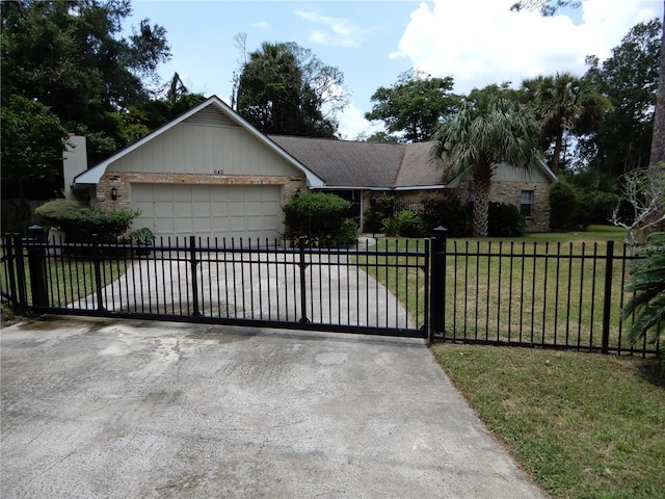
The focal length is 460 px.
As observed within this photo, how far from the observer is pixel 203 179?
15719 mm

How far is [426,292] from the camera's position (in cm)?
555

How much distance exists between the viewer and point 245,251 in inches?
252

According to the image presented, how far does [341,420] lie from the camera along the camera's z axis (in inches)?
148

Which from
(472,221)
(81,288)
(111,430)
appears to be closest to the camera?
(111,430)

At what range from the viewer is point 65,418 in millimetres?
3836

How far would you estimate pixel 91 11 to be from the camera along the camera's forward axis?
24.6 meters

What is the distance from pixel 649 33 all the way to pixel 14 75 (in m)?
42.8

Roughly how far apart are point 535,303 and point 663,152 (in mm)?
4031

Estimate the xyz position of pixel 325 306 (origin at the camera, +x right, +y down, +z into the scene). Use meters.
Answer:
(-0.11, 0.94, 7.75)

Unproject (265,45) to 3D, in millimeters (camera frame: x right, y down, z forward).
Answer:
(-5204, -15855, 36062)

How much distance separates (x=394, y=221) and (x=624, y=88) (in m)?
28.5

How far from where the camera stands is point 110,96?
27562 mm

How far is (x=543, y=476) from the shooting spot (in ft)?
9.79

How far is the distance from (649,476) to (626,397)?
128cm

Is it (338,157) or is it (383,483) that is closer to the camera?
(383,483)

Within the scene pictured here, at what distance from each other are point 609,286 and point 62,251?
7.50 meters

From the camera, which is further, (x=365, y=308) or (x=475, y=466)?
(x=365, y=308)

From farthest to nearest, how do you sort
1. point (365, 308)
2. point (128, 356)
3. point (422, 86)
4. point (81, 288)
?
point (422, 86) > point (81, 288) > point (365, 308) > point (128, 356)

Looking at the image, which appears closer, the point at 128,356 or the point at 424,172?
the point at 128,356

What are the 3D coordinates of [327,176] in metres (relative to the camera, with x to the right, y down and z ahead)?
(-0.21, -3.26, 20.69)

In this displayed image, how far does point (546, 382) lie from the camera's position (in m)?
4.43

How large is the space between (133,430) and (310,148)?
66.0ft
